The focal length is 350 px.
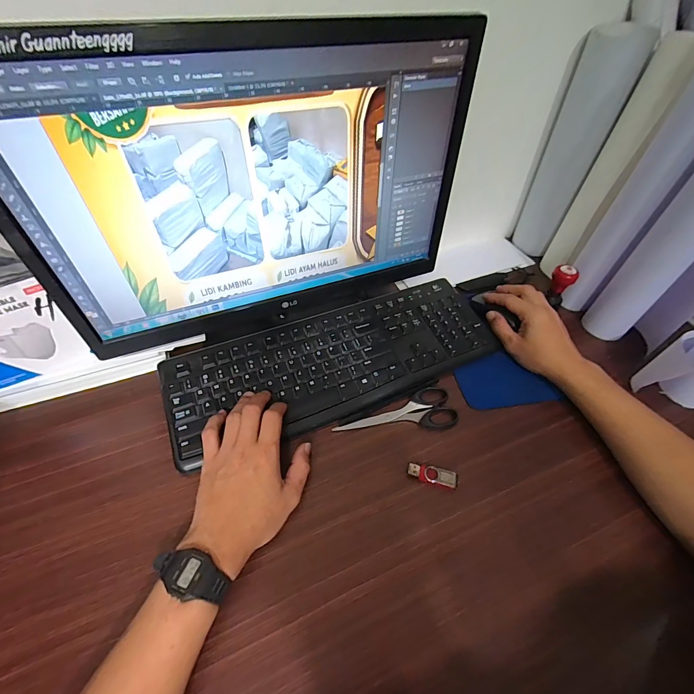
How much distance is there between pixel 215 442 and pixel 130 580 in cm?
14.0

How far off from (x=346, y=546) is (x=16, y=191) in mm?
406

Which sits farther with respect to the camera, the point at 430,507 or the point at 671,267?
the point at 671,267

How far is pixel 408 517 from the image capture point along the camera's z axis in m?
0.357

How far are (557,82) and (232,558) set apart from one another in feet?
2.373

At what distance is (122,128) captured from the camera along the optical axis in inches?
10.31

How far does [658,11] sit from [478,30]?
30.6 cm

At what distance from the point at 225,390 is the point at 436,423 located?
0.260 m

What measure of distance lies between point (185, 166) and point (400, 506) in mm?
380

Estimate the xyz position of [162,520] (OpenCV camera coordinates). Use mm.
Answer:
(-188, 177, 352)

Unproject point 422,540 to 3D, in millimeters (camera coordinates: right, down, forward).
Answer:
(76, 194, 347)

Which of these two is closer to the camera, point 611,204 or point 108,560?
point 108,560

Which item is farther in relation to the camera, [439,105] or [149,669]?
[439,105]

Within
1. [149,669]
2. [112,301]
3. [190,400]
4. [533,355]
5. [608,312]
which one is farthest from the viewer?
[608,312]

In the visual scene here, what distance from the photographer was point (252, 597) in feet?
0.999

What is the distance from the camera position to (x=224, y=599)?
303 millimetres

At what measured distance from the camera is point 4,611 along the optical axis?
0.296 meters

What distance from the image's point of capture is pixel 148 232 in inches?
12.53

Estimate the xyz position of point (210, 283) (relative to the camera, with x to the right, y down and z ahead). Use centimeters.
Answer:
(-14.9, -6.9, 37.7)

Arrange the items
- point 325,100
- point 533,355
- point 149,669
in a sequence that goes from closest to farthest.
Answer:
point 149,669, point 325,100, point 533,355

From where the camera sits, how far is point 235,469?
33.0 cm

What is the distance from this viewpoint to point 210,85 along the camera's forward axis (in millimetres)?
266

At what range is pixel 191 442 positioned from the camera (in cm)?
37.9
